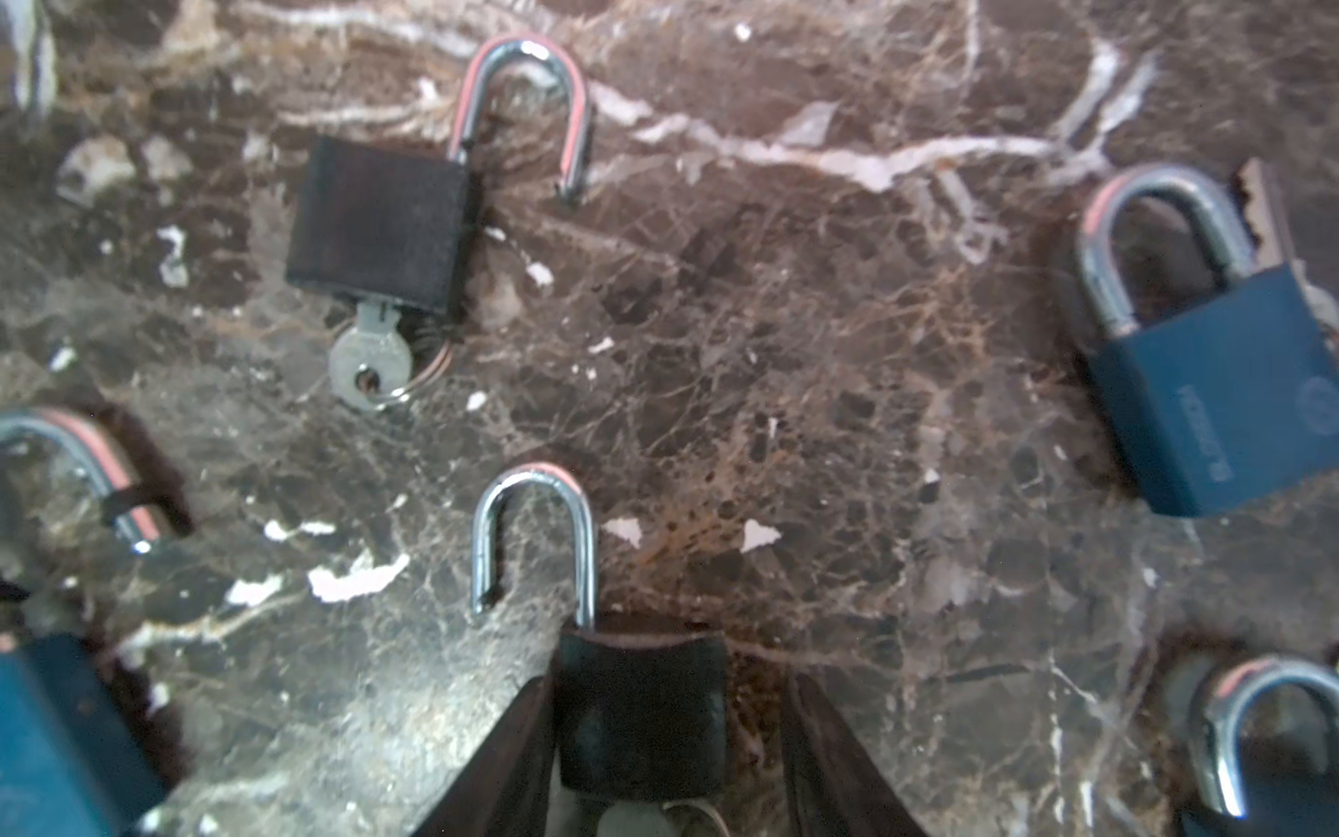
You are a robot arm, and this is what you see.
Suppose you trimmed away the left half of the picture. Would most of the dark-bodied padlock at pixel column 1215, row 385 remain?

Yes

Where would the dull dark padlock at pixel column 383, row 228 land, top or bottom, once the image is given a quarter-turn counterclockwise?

Bottom

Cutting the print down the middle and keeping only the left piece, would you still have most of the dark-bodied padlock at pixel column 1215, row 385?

No

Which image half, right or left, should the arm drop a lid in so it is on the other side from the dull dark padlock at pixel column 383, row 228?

Right

